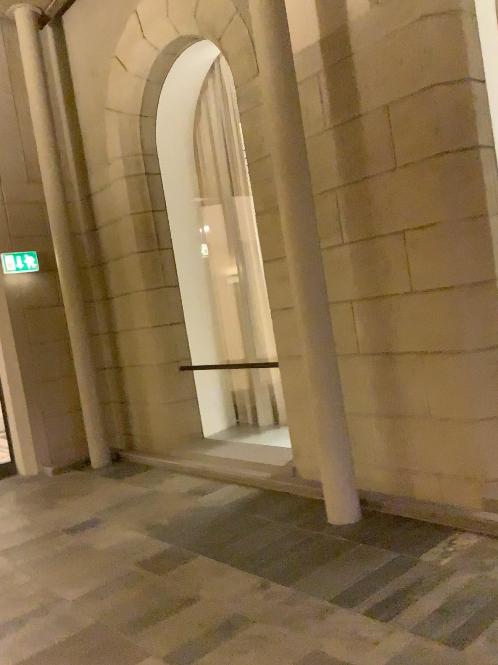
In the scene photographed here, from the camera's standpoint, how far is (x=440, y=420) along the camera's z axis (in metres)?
3.87

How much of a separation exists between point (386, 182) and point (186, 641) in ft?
9.37

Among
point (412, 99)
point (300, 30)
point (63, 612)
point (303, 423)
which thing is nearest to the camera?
point (63, 612)

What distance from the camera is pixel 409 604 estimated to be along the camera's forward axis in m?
2.74

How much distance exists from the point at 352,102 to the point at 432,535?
2724 millimetres

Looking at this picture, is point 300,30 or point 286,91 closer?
point 286,91

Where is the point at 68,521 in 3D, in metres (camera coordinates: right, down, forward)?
(-1.38, 1.44, 4.65)

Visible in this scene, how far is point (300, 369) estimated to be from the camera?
4.63 metres

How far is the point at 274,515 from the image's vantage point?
4.13 m

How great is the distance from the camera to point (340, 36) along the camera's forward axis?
3.98 meters

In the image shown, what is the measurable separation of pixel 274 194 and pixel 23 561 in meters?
3.08

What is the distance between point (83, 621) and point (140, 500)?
1.82m

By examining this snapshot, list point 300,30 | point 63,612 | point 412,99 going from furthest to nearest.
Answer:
point 300,30 > point 412,99 > point 63,612

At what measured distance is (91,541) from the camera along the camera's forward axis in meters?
4.16

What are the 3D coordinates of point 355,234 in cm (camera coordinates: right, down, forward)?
(72, -66, 415)

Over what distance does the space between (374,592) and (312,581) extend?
35 cm

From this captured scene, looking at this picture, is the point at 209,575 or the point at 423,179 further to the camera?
the point at 423,179

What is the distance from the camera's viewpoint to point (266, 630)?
8.92ft

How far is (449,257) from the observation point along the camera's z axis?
3.67m

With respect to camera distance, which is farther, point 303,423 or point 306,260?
point 303,423

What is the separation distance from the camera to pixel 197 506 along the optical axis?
453 centimetres

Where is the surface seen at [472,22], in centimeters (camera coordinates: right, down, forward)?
(129, -178, 354)

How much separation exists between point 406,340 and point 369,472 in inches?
39.8
